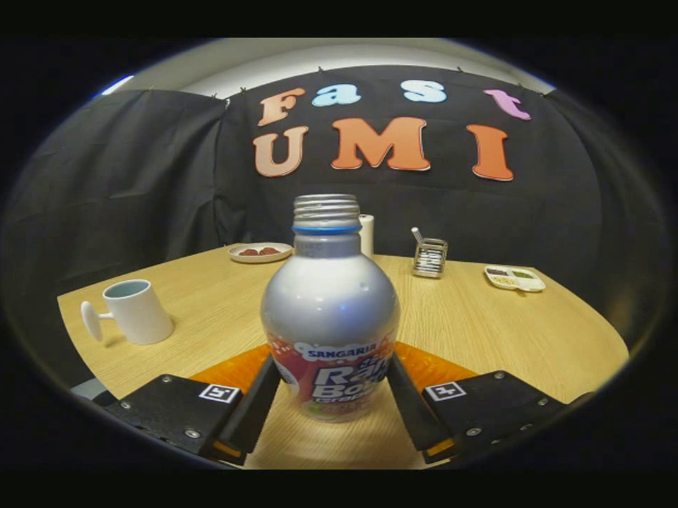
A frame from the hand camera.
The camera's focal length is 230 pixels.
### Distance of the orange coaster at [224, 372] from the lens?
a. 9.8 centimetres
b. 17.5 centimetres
a

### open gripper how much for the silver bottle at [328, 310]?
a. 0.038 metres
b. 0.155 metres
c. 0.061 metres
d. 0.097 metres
c

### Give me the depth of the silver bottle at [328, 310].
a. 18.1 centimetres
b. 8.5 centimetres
b

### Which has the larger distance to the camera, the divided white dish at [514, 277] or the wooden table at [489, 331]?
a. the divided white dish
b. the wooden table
a

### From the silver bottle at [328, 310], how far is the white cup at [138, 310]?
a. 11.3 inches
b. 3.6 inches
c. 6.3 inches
a

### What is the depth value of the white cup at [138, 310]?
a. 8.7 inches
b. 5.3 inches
a

